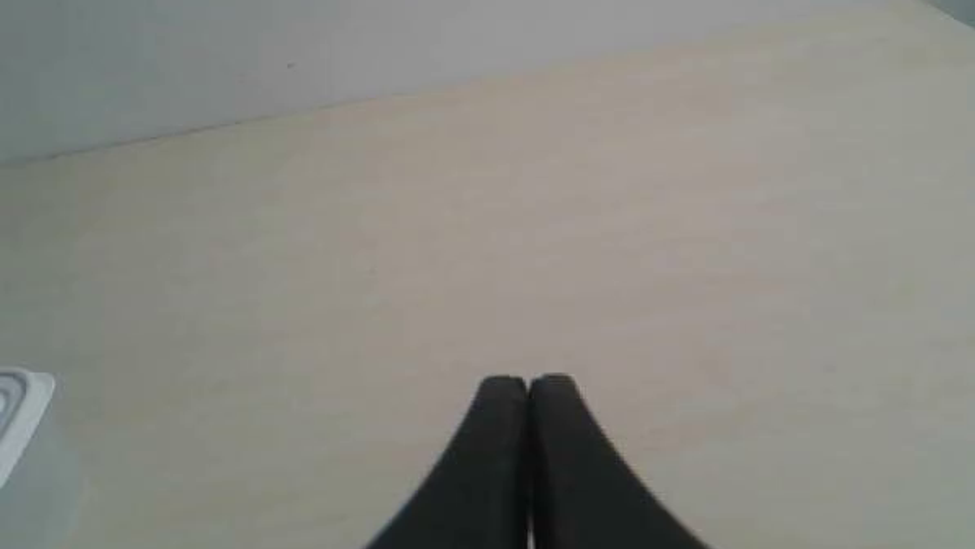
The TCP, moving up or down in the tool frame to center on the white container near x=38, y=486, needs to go 15.9 centimetres down.
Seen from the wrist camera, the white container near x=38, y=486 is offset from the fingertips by 20.6 centimetres to the left.
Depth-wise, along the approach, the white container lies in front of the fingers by 18.7 centimetres.
